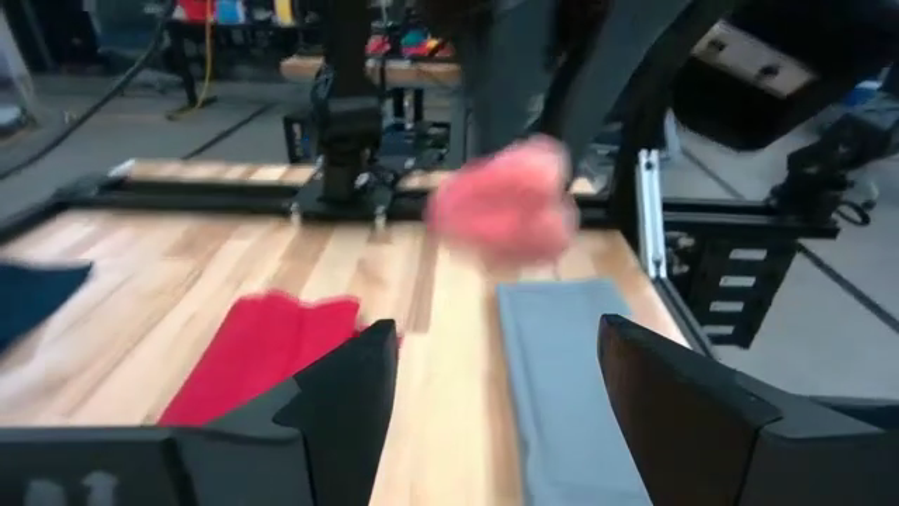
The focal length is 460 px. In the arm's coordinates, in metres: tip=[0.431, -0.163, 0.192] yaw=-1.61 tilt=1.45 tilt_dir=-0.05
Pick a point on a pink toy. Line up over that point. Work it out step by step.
Pink toy: pixel (500, 208)
Spot straight below the gripper: (496, 336)
Gap right in the picture ≈ -0.003 m
Gap up in the picture ≈ -0.002 m
Picture right, in the arm's axes = (cos(yaw), sin(yaw)) = (cos(-1.61), sin(-1.61)) = (-0.039, -0.999)
Picture up, in the arm's axes = (-sin(yaw), cos(yaw)) = (0.999, -0.039)
Move = gap right × picture right + gap up × picture up = -0.003 × (-0.039, -0.999) + (-0.002) × (0.999, -0.039) = (-0.002, 0.003) m
Goal = tip + move = (0.431, -0.163) + (-0.002, 0.003) = (0.429, -0.160) m
Distance to move = √((-0.002)² + 0.003²) = 0.004 m
Lined up already (within 0.02 m)? 0.004 < 0.02, so yes
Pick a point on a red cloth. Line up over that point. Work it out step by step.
Red cloth: pixel (278, 332)
Spot straight below the gripper: (496, 336)
Gap right in the picture ≈ -0.146 m
Gap up in the picture ≈ 0.224 m
Picture right, in the arm's axes = (cos(yaw), sin(yaw)) = (cos(-1.61), sin(-1.61)) = (-0.039, -0.999)
Picture up, in the arm's axes = (-sin(yaw), cos(yaw)) = (0.999, -0.039)
Move = gap right × picture right + gap up × picture up = -0.146 × (-0.039, -0.999) + 0.224 × (0.999, -0.039) = (0.229, 0.137) m
Goal = tip + move = (0.431, -0.163) + (0.229, 0.137) = (0.660, -0.026) m
Distance to move = √(0.229² + 0.137²) = 0.267 m
Lined up already (within 0.02 m)? 0.267 ≥ 0.02, so no
